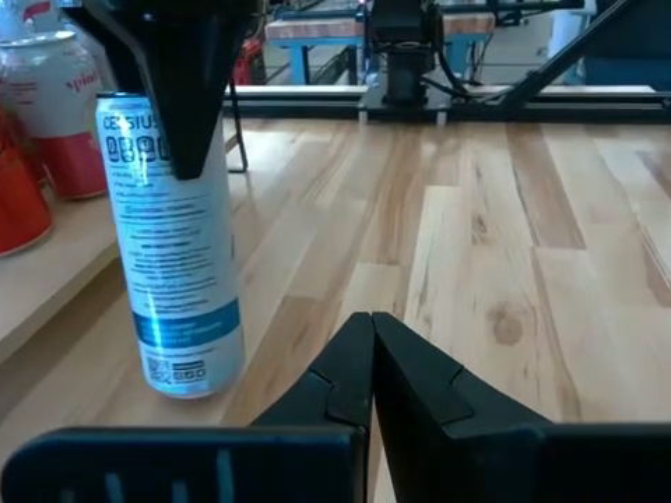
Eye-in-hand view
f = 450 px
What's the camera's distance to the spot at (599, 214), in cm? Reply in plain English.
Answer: The z-distance from the camera to the spot at (599, 214) is 40.0 cm.
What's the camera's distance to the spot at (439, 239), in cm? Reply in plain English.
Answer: The z-distance from the camera to the spot at (439, 239) is 38.1 cm.
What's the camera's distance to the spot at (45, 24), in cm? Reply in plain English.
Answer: The z-distance from the camera to the spot at (45, 24) is 39.7 cm.
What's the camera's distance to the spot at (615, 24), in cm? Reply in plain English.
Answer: The z-distance from the camera to the spot at (615, 24) is 52.6 cm.
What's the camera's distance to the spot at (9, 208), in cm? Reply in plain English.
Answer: The z-distance from the camera to the spot at (9, 208) is 29.7 cm.
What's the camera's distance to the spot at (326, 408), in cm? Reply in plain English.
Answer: The z-distance from the camera to the spot at (326, 408) is 6.1 cm.
